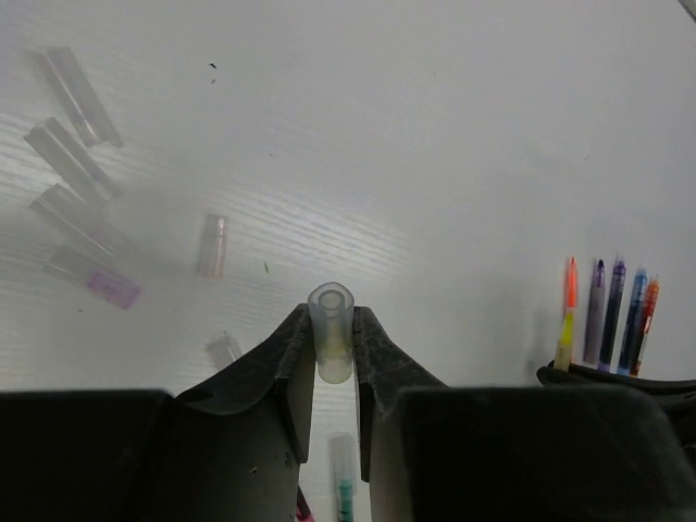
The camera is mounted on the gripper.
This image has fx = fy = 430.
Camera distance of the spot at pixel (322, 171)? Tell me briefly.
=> 248 mm, roughly.
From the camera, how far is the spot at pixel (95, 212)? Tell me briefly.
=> Somewhere near 193 mm.
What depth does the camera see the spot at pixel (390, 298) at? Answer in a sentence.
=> I'd say 283 mm.
